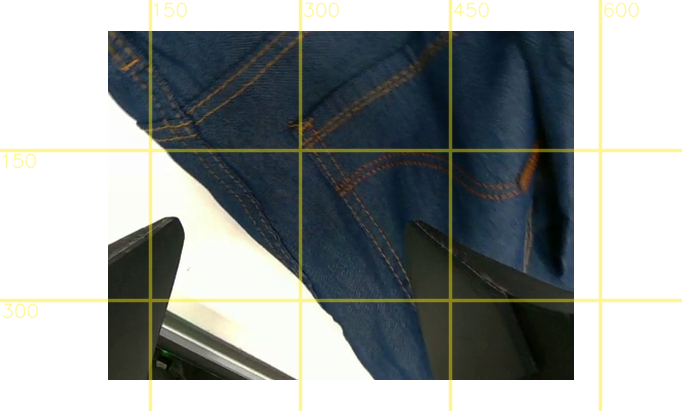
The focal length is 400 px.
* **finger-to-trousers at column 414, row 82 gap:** 100 mm
